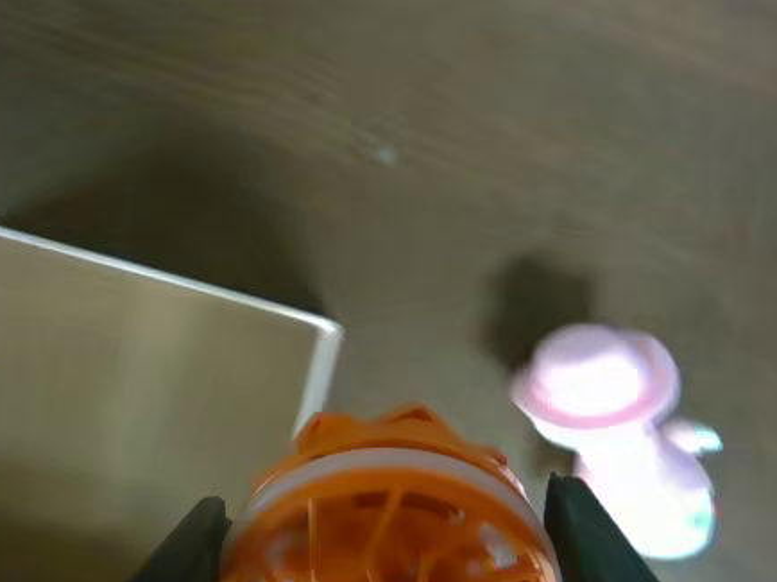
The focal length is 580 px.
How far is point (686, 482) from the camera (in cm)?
23.9
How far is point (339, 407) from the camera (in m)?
0.282
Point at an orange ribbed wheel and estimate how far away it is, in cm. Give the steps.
Pixel: (389, 550)
Opposite edges: (235, 524), (539, 524)
Apparent size = 539 - 235 = 304 px
Physical size: about 4.2 cm
Distance from the camera = focal length * physical size / apparent size = 580 * 4.2 / 304 = 8.0 cm
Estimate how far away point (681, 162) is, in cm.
29.2
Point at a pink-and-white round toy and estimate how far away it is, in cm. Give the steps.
Pixel: (595, 391)
Opposite edges: (555, 333), (713, 525)
Apparent size = sqrt((713 - 555)^2 + (525 - 333)^2) = 249 px
Physical size: about 10.1 cm
Distance from the camera = focal length * physical size / apparent size = 580 * 10.1 / 249 = 23.5 cm
